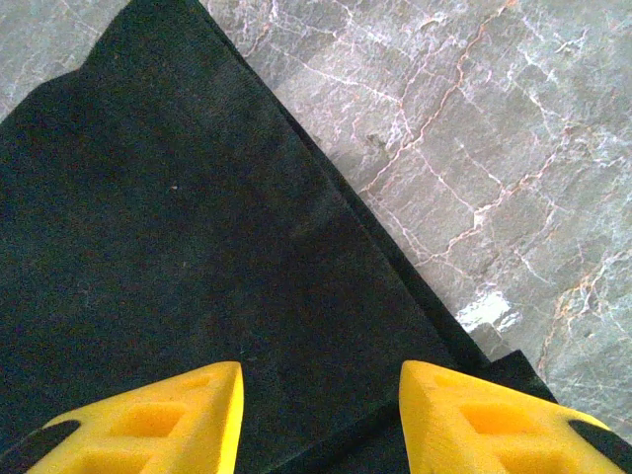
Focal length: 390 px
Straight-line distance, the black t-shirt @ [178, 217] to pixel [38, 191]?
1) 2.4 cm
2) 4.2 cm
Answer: 2) 4.2 cm
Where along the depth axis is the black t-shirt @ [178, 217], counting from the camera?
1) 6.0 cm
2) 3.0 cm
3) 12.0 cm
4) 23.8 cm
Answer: 3) 12.0 cm
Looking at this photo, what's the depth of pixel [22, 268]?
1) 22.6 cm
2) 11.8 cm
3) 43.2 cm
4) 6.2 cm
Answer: 2) 11.8 cm
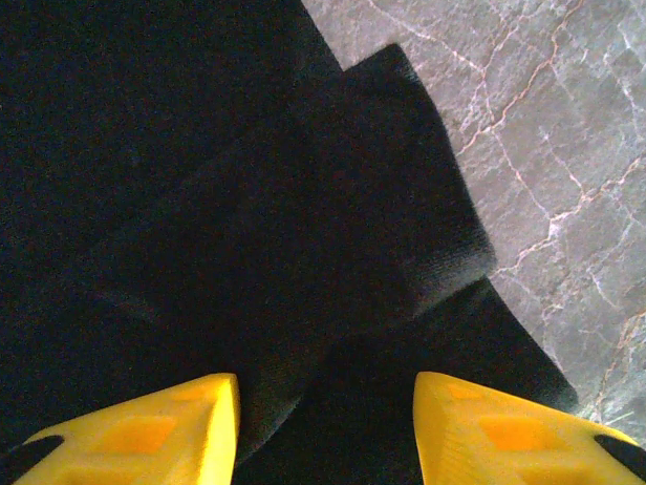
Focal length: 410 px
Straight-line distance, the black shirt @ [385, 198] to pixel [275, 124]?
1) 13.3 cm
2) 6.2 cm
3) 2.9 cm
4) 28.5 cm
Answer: 3) 2.9 cm
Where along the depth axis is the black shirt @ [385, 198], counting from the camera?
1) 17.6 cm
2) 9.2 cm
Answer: 2) 9.2 cm
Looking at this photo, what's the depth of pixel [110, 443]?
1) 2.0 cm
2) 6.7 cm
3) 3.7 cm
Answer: 2) 6.7 cm
